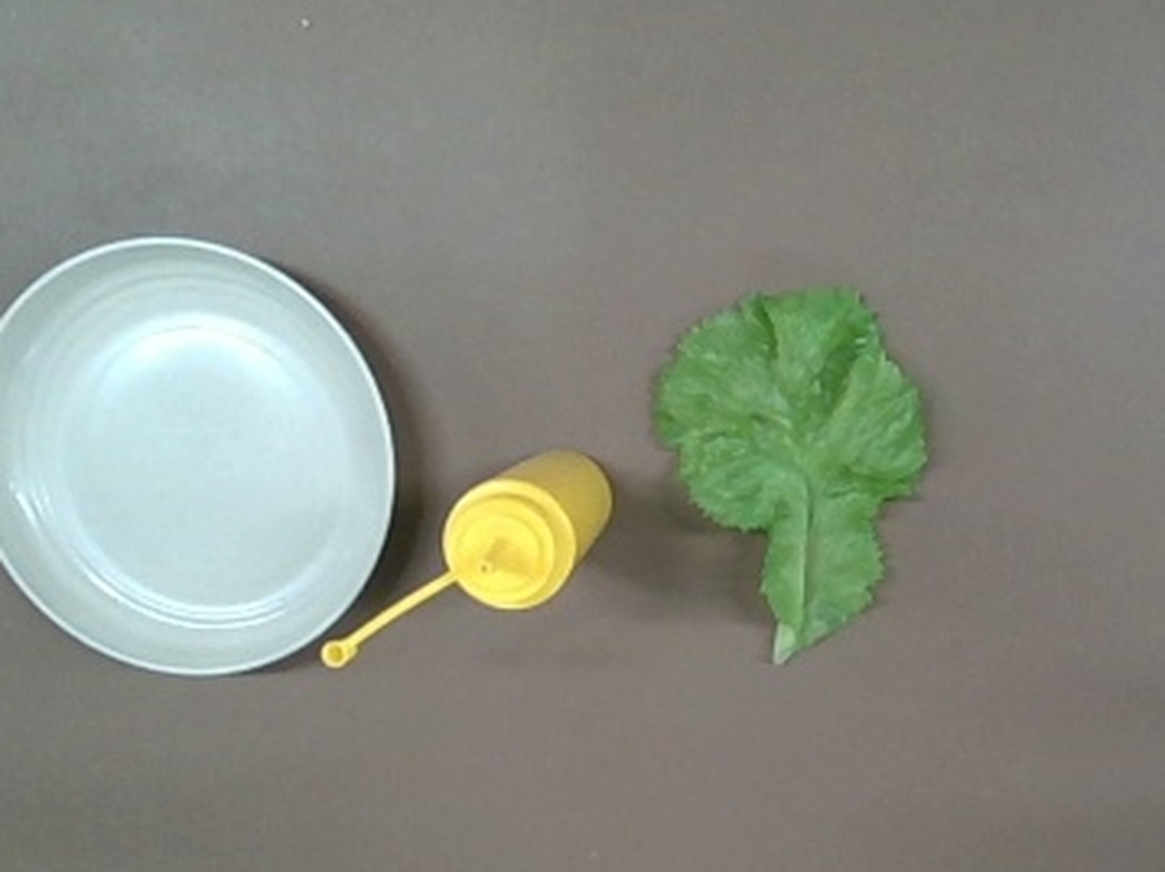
Sweeping across the image from its right edge, which of the yellow squeeze bottle at (515, 538) or the lettuce leaf at (789, 418) would the gripper draw level with first?
A. the lettuce leaf
B. the yellow squeeze bottle
A

In a mirrored copy of the camera image, which side of the lettuce leaf at (789, 418) would the yellow squeeze bottle at (515, 538) appear on: left or right?
A. left
B. right
B

